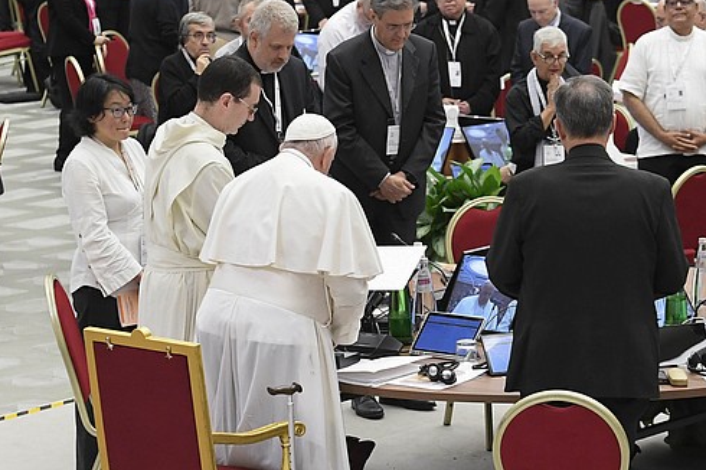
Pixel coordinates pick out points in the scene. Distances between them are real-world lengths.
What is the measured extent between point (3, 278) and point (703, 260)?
866 centimetres

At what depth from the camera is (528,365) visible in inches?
436

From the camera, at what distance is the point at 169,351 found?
10.8 m

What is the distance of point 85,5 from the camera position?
89.2 ft

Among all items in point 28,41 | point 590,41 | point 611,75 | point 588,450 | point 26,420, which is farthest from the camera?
point 28,41

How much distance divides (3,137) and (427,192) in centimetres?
397

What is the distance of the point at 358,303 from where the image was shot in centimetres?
1141

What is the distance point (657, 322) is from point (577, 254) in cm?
103

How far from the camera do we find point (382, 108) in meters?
16.5

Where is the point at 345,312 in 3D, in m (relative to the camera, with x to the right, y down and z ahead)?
(-0.02, 0.22, 11.43)

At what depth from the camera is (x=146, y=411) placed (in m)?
11.0

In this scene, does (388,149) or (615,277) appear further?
(388,149)

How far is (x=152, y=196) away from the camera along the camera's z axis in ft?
40.3

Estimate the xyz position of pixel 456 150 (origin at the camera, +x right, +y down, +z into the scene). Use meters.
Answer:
(0.51, -0.42, 19.94)

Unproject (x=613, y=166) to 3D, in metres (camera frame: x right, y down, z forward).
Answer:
(0.72, -0.19, 10.98)

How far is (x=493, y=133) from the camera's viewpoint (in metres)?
19.7

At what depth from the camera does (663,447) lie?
14.8 m

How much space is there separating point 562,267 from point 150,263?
1.90 meters

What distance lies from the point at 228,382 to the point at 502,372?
84cm

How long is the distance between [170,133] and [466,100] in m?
8.44

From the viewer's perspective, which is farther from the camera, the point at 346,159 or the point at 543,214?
the point at 346,159

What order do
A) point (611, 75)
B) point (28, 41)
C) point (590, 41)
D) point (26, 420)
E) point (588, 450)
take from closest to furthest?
point (588, 450) < point (26, 420) < point (590, 41) < point (611, 75) < point (28, 41)
